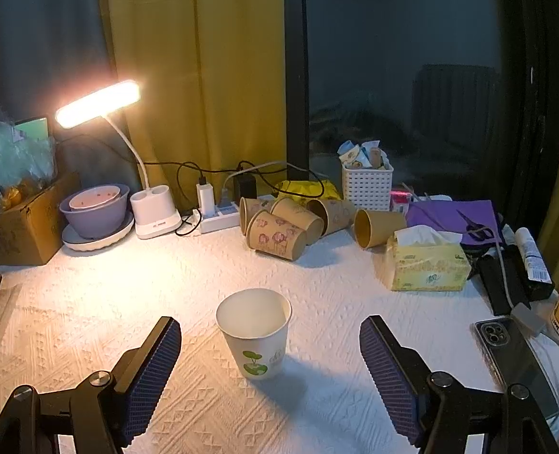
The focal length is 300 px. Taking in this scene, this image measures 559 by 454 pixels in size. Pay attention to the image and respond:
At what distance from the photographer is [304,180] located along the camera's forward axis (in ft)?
2.273

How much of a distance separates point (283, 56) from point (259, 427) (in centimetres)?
57.7

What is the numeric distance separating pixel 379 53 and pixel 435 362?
0.688 metres

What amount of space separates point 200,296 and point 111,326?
0.456 ft

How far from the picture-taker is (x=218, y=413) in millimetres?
244

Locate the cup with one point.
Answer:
[254, 332]

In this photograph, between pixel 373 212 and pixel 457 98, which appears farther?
pixel 457 98

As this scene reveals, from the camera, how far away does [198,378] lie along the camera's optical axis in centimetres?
28.3

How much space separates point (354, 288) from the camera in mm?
414

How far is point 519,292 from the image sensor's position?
0.324 meters

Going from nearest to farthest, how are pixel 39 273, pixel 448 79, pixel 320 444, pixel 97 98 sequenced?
pixel 320 444
pixel 97 98
pixel 39 273
pixel 448 79

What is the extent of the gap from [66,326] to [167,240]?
10.75 inches

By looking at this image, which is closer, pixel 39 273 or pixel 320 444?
pixel 320 444

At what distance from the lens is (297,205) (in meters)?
0.532

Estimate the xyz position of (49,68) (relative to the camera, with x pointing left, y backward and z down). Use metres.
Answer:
(0.531, -0.455, -0.383)

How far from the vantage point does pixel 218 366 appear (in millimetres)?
298

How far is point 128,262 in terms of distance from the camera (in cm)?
48.7

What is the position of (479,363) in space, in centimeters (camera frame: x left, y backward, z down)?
(-24.0, -26.3, 15.8)
